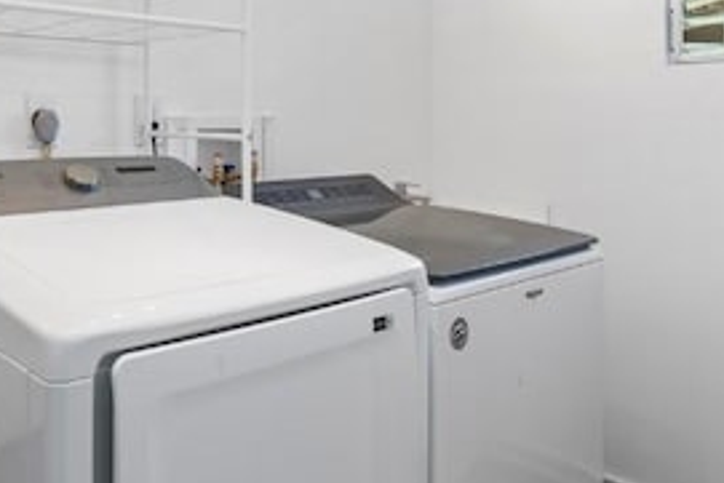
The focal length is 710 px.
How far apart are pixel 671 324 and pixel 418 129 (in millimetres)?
1000

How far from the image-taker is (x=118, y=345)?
33.4 inches

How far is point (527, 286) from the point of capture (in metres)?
1.58

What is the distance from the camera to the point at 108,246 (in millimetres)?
1106

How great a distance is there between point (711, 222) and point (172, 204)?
5.58ft

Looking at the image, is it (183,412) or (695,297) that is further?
(695,297)

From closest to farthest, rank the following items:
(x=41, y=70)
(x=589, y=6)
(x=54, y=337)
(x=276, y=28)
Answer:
(x=54, y=337) < (x=41, y=70) < (x=276, y=28) < (x=589, y=6)

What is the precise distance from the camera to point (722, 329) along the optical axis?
2.49 meters

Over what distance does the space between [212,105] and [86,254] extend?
3.31 ft

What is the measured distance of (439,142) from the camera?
2930mm

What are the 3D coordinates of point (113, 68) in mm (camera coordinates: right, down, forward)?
(-630, -436, 1673)

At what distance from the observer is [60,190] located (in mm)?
1323

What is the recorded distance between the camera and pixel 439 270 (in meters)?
1.39

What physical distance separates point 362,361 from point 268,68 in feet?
4.02

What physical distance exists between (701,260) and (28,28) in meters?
2.07

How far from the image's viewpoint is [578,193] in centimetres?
267

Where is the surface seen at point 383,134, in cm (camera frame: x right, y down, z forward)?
(6, -40, 265)

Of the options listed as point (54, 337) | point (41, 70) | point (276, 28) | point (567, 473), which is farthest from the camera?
point (276, 28)

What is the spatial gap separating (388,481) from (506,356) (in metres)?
0.39

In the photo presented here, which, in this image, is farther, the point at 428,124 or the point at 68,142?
the point at 428,124

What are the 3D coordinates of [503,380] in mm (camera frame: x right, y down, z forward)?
(243, 251, 1553)

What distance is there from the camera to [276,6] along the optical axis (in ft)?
7.06
